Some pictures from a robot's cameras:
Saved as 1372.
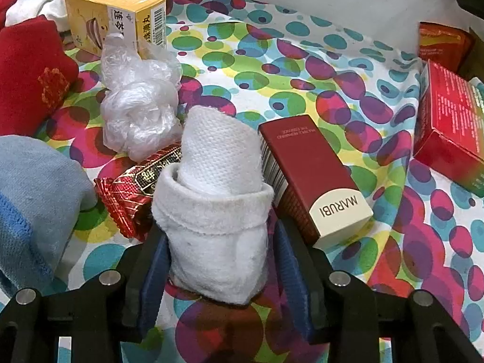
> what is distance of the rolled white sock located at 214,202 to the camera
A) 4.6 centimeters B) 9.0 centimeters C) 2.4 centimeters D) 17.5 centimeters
B)
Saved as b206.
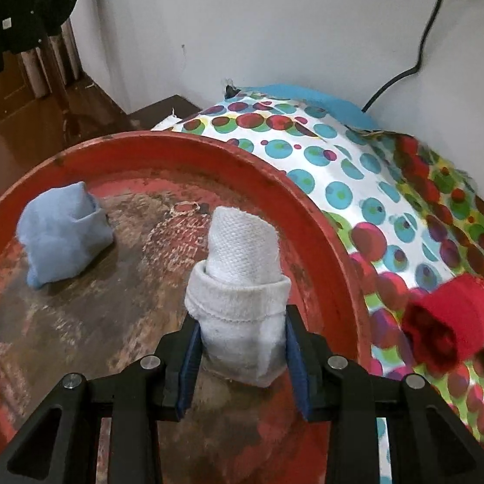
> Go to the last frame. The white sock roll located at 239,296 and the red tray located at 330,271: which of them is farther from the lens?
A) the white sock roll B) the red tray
B)
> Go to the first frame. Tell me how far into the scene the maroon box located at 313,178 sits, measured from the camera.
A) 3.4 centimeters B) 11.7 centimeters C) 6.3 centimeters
B)
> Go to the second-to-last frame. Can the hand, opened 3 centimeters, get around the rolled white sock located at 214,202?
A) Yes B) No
B)
